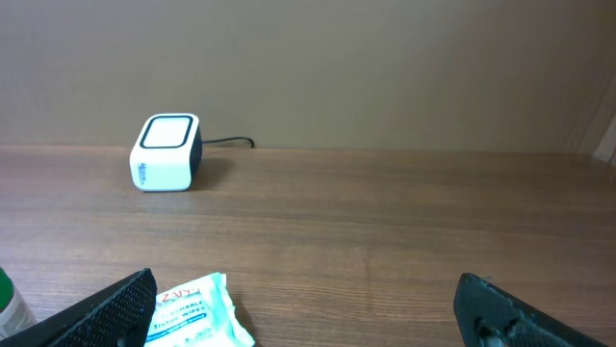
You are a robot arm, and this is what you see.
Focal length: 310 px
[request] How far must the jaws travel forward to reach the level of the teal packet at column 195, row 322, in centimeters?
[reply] 10.2 centimeters.
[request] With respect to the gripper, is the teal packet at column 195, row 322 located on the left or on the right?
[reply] Left.
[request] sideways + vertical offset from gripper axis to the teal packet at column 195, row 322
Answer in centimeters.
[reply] 8.7 centimeters to the left; 14.0 centimeters down.
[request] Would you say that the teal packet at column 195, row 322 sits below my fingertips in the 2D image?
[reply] Yes.
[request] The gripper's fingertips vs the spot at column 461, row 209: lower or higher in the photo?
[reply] Lower.
